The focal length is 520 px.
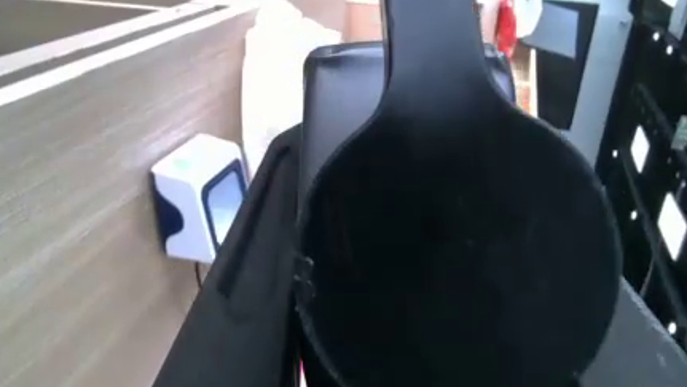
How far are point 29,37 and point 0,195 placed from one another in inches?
26.05

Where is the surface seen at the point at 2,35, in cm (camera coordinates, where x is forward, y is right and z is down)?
(90.8, -60.3, -28.0)

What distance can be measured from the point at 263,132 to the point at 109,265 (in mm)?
229

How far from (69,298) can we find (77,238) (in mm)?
53

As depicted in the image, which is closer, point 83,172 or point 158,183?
point 83,172

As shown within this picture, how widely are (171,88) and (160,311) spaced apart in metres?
0.252

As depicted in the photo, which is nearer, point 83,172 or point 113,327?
point 83,172

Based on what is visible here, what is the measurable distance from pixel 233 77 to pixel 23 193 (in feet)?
1.034

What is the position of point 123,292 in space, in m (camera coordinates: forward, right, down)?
(0.525, -0.219, 0.098)

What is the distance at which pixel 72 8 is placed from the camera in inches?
32.97

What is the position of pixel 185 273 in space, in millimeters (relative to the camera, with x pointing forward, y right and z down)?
(633, -189, 95)

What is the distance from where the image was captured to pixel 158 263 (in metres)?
0.573

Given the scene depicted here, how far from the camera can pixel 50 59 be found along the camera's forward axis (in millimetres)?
486

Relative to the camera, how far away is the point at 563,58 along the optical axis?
2.709 meters

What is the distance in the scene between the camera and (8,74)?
449mm

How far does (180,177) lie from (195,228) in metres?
0.058

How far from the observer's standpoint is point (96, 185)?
45.6 centimetres

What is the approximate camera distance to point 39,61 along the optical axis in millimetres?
479

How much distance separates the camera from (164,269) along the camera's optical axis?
59.0 centimetres

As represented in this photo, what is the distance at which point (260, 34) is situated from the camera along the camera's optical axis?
63.0 cm
